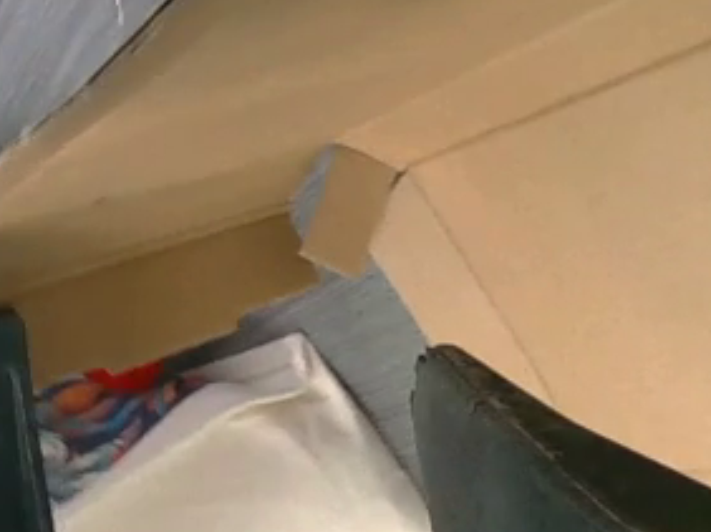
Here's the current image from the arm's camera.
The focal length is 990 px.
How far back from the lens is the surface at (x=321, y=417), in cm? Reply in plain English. The z-distance from the camera to the surface at (x=321, y=417) is 42.8 cm.
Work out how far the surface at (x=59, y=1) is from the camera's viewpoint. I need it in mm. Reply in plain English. The surface at (x=59, y=1) lies at roughly 416 mm from the camera.
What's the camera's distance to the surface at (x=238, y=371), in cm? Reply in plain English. The surface at (x=238, y=371) sits 46.6 cm from the camera.
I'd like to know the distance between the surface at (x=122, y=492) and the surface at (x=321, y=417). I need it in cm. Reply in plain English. The distance separating the surface at (x=122, y=492) and the surface at (x=321, y=417) is roughly 9.1 cm.
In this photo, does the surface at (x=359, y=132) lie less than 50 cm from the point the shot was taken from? yep
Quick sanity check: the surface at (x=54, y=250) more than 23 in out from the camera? nope
